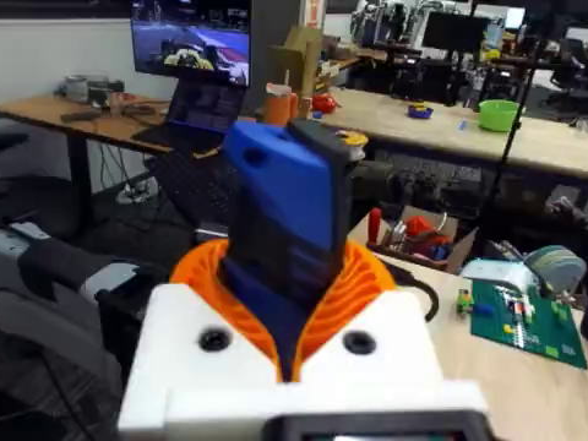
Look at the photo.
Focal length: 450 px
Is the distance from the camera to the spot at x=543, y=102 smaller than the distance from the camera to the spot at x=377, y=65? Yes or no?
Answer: no
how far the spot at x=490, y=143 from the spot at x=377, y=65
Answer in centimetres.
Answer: 213
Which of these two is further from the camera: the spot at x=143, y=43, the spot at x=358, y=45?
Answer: spot at x=358, y=45
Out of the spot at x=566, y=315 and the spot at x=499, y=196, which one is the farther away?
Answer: spot at x=499, y=196
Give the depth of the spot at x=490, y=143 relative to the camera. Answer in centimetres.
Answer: 212
